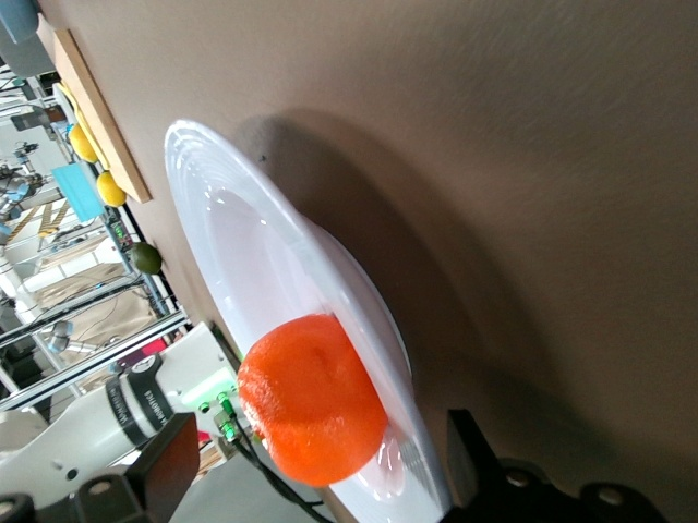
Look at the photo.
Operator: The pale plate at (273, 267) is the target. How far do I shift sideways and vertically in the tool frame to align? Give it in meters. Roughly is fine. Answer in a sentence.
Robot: Aligning the claw with the pale plate at (273, 267) in the tool frame takes 0.03 m to the left and 0.05 m up.
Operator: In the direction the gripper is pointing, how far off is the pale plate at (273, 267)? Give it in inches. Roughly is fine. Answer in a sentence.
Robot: Along where the gripper points, the separation between its tips and the pale plate at (273, 267) is 3 in.
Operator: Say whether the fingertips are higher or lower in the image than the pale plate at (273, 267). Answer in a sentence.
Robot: The fingertips are lower in the image.
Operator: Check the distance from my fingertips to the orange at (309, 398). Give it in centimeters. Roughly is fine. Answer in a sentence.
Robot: From the end effector fingertips to the orange at (309, 398) it is 1 cm.
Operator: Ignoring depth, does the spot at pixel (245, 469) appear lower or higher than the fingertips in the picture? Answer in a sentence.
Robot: The spot at pixel (245, 469) is lower in the picture.
